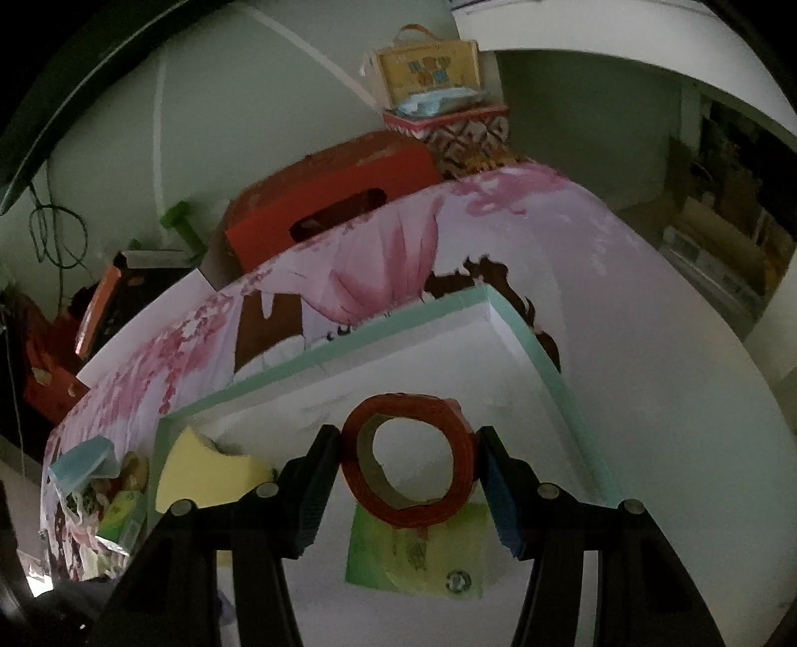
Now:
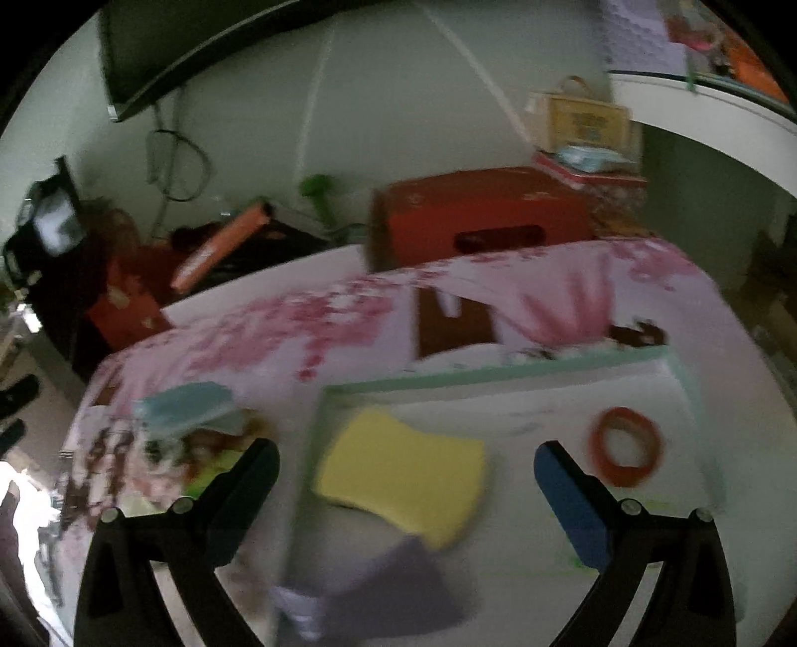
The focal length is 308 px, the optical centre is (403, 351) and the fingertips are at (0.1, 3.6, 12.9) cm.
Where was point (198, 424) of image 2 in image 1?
[88, 476]
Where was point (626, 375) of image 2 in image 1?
[435, 333]
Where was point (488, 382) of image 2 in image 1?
[282, 379]
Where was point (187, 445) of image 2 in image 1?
[92, 494]
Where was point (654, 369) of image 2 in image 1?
[468, 319]
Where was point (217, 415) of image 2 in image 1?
[98, 465]
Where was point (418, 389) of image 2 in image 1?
[229, 401]
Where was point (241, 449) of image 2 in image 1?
[129, 487]
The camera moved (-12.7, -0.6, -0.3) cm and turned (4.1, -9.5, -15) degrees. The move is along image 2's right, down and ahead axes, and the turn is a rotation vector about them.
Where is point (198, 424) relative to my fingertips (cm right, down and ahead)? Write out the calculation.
In image 1: (88, 476)
Lens distortion: too large to triangulate
Estimated depth ≈ 19.4 cm
Right of the camera ≈ -15.9 cm
Down from the camera ≈ 5.6 cm
From the fingertips = (right, down, depth) - fingertips = (-15.9, 5.6, 19.4) - (0.1, 3.6, 12.9) = (-16.0, 2.0, 6.5) cm
Would the fingertips close on that exact spot? no
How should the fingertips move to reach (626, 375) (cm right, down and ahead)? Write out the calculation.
In image 1: (435, 333)
Lens distortion: too large to triangulate
Estimated depth ≈ 20.4 cm
Right of the camera ≈ 18.4 cm
Down from the camera ≈ 1.9 cm
From the fingertips = (right, down, depth) - fingertips = (18.4, 1.9, 20.4) - (0.1, 3.6, 12.9) = (18.3, -1.7, 7.5) cm
Would the fingertips close on that exact spot? no
